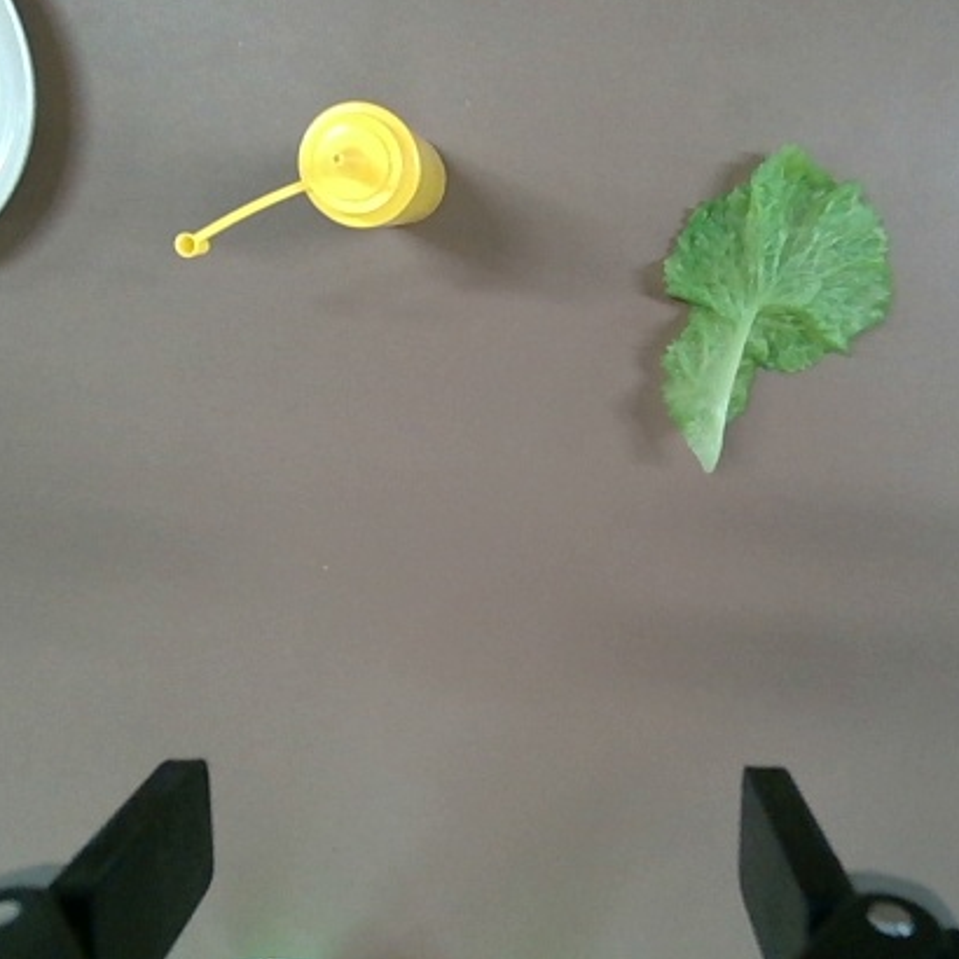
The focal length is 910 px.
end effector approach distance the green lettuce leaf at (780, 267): 0.337 m
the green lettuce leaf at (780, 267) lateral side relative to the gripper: right
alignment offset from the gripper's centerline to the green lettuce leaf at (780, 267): right 0.141 m and up 0.124 m
